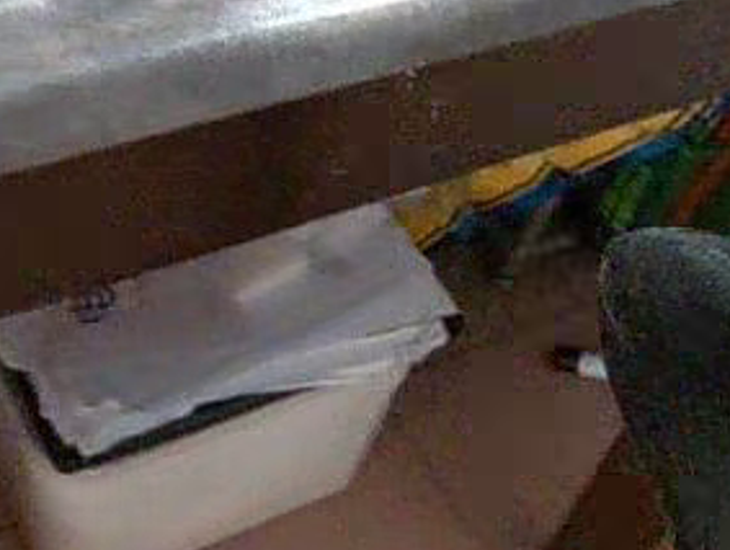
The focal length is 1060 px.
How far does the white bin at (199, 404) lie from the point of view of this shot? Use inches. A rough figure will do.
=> 27
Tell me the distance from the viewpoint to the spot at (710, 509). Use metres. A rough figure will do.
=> 0.09
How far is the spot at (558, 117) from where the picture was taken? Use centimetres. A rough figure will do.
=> 23
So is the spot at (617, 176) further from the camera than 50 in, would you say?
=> No
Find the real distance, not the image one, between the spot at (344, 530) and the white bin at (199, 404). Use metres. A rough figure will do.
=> 0.28
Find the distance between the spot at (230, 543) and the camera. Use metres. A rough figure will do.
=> 0.89
